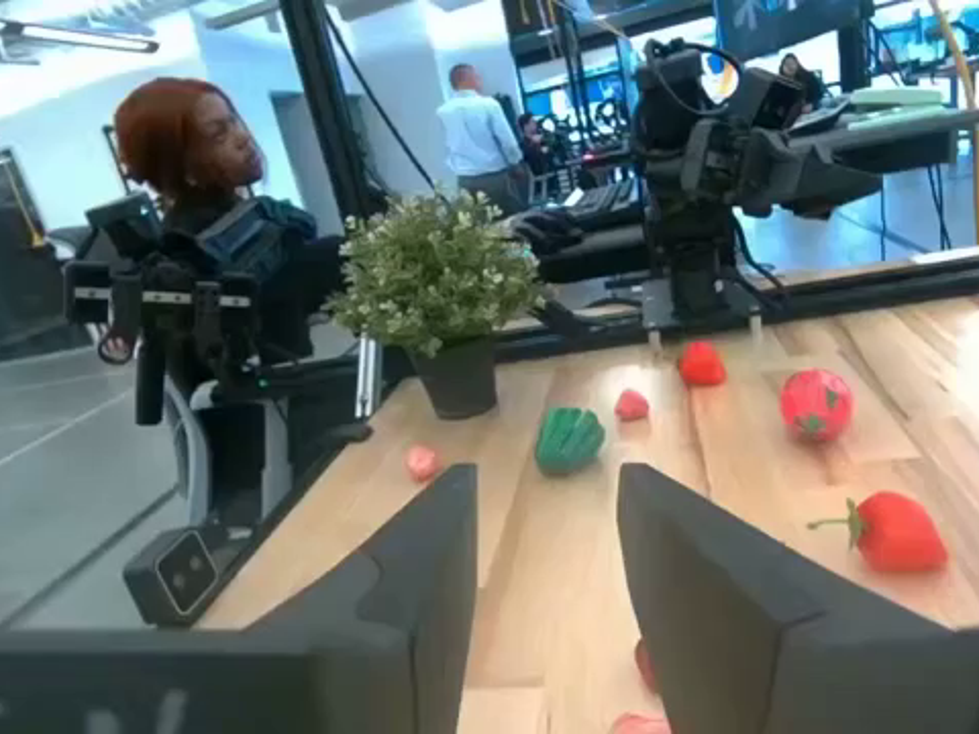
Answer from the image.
(1) What does the arm have to do, in the gripper's frame, to bring its fingertips to the strawberry @ column 896, row 541?
A: 0.190 meters to the left / 0.139 meters down / 0.182 meters forward
B: 0.190 meters to the left / 0.139 meters up / 0.182 meters forward
C: 0.190 meters to the right / 0.139 meters up / 0.182 meters forward
D: 0.190 meters to the right / 0.139 meters down / 0.182 meters forward
Solution: D
